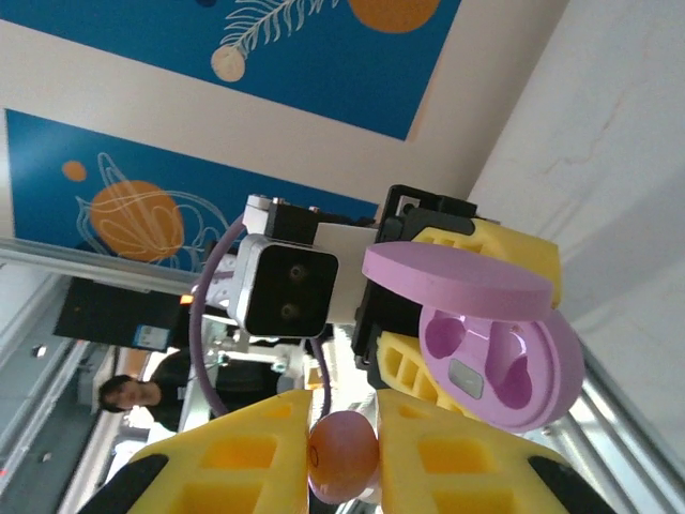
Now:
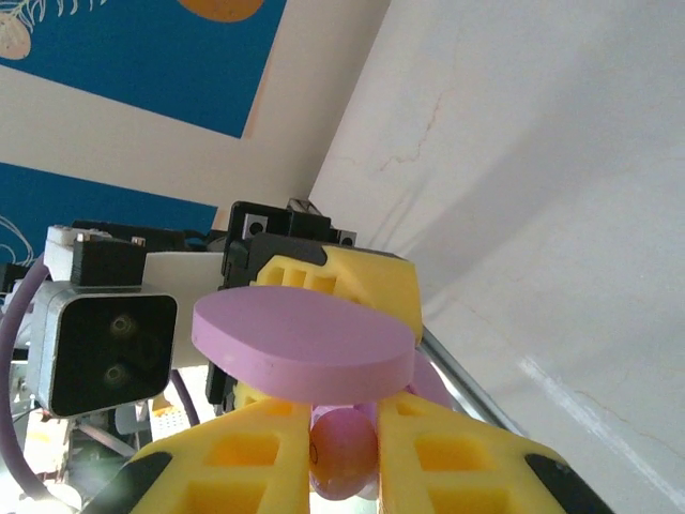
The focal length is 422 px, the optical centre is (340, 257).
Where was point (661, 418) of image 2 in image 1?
out of view
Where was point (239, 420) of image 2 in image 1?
on the gripper
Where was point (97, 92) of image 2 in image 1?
[288, 103]
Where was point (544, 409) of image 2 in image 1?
out of view
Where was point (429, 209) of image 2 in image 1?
[598, 214]
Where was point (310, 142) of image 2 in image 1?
[474, 144]
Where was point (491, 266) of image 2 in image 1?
[670, 280]
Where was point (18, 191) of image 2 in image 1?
[225, 185]
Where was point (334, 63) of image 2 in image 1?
[504, 63]
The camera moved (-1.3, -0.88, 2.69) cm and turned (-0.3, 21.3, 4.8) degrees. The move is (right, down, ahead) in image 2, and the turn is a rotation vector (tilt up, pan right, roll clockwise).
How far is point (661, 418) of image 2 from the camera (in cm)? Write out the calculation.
Same point in image 1: out of view, so can't triangulate
Depth ~ 29.3 cm
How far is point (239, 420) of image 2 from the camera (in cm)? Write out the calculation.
Same point in image 1: it moves with the camera, so can't triangulate
Depth ~ 7.4 cm
